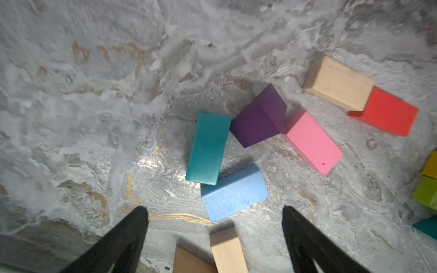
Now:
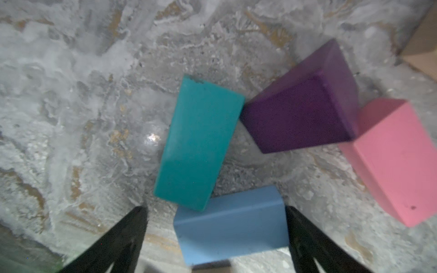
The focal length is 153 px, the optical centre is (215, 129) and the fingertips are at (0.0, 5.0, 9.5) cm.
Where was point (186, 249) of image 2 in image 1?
[211, 211]
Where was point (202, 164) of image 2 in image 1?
[212, 157]
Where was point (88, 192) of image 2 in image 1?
[138, 190]
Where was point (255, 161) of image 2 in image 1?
[240, 153]
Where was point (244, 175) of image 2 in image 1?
[235, 163]
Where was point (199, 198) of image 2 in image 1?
[213, 177]
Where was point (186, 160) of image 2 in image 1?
[204, 155]
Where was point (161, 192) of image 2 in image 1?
[190, 177]
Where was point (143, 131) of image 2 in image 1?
[174, 144]
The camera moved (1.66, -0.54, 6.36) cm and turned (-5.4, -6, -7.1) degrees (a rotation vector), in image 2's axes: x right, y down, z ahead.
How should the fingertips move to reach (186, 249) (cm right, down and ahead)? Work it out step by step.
In image 1: (211, 211)
Lens distortion: small
With the camera's turn undone = (211, 211) rotated by (5.4, 6, 7.1) degrees = (218, 193)
Parallax in y = 193 - 249 = -56 px
Pixels from centre = 193 - 129 = 64 px
Depth = (focal length * move down - pixels from centre * move ahead) / parallax = (153 * (-0.54) - 64 * 6.36) / (-56) = (-82.62 - 407.04) / (-56) = -489.66 / (-56) = 8.7 cm
Right of the camera ≈ -1.6 cm
Down from the camera ≈ 6.5 cm
Offset = (right, down, depth) - fingertips = (-1.6, 6.5, 8.7) - (0.0, 5.0, 9.5) = (-1.6, 1.5, -0.8) cm
Between the fingers? yes
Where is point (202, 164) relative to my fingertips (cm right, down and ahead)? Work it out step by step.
In image 1: (212, 157)
Lens distortion: small, but non-square pixels can throw off triangulation
Depth by eye ≈ 7.6 cm
Right of the camera = (x - centre x) * depth / focal length = (202 - 215) * 7.6 / 153 = -0.6 cm
Down from the camera = (y - centre y) * depth / focal length = (164 - 129) * 7.6 / 153 = 1.7 cm
Offset = (right, down, depth) - fingertips = (-0.6, 1.7, 7.6) - (0.0, 5.0, 9.5) = (-0.6, -3.3, -1.9) cm
Between the fingers? no
